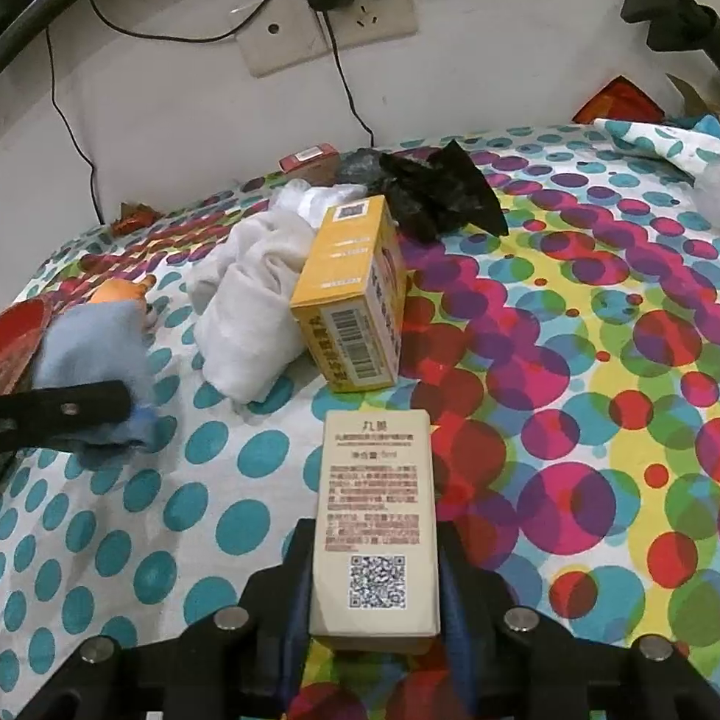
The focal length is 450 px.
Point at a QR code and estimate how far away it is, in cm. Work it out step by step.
Pixel: (378, 583)
Opposite edges: (349, 581), (406, 581)
Apparent size = 406 − 349 = 57 px
Physical size ≈ 1.3 cm
Distance = focal length × physical size / apparent size = 450 × 1.3 / 57 = 10.3 cm
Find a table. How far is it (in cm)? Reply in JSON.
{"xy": [715, 418], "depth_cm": 13.7}
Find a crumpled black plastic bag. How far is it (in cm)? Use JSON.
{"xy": [433, 190], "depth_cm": 24.3}
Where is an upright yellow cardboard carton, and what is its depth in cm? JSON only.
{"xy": [355, 294], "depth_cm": 15.8}
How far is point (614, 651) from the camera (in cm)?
6.7
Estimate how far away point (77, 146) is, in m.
0.414
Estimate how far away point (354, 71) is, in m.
0.347
